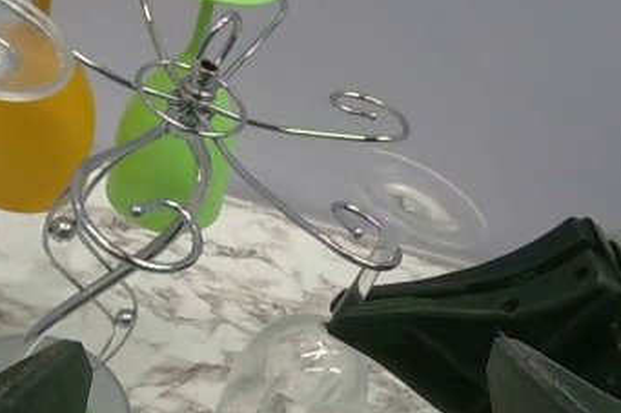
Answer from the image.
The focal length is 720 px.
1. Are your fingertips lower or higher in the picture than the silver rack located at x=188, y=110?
Lower
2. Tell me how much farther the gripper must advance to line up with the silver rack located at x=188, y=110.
19.4 cm
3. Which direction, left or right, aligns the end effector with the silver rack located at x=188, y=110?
Left
